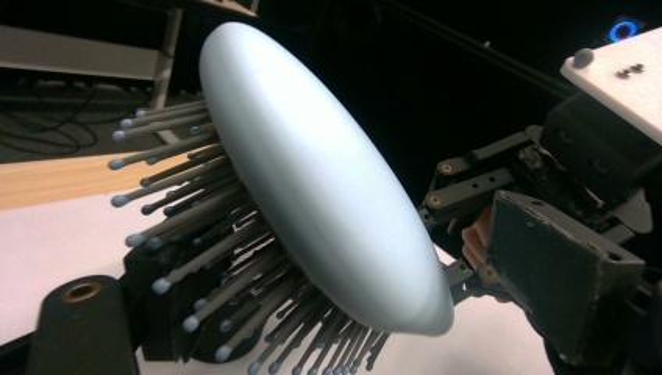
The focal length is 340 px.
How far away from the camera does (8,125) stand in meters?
1.315

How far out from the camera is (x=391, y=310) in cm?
9.2

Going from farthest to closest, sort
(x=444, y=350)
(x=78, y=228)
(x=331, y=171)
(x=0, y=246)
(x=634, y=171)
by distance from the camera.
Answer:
(x=444, y=350) > (x=78, y=228) > (x=0, y=246) > (x=634, y=171) > (x=331, y=171)

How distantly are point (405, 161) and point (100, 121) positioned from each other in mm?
1426

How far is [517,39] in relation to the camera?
1.103 m

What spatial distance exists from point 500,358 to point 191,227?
458 mm

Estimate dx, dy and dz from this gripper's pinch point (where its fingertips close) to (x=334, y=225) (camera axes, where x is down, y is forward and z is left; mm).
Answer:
(0, -43, 9)

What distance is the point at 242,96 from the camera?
71 millimetres

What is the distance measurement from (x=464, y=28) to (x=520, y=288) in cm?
132.1

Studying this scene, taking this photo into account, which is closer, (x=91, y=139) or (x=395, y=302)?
(x=395, y=302)

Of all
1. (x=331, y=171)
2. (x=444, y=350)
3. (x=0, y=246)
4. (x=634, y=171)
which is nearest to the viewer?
(x=331, y=171)

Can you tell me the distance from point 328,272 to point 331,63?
154.6 cm

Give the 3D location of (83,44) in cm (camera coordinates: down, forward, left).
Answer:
(-57.9, 135.9, 100.1)

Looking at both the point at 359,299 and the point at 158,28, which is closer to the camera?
the point at 359,299

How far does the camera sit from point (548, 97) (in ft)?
3.500

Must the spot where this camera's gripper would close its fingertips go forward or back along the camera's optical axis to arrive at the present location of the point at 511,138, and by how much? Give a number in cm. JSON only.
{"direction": "forward", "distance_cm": 6.6}

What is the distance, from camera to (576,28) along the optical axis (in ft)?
3.314

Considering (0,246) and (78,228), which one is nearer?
(0,246)

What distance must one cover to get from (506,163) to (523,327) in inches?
16.46

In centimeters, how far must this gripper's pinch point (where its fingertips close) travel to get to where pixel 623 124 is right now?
10.3

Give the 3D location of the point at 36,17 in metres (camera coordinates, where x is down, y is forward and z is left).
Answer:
(-0.612, 1.218, 1.063)

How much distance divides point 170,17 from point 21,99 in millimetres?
735

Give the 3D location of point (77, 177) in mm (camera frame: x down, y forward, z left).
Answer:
(-12, 388, 293)

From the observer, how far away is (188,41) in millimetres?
1702

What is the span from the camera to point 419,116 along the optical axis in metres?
1.330

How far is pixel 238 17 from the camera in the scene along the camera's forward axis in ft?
4.036

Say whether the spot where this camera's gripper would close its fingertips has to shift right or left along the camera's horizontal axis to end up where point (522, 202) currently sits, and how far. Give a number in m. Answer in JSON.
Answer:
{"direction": "right", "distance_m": 0.038}
